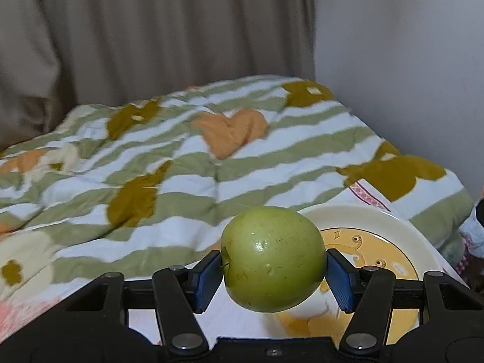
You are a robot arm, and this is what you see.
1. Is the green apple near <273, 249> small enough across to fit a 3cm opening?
No
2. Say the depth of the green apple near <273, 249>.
0.123m
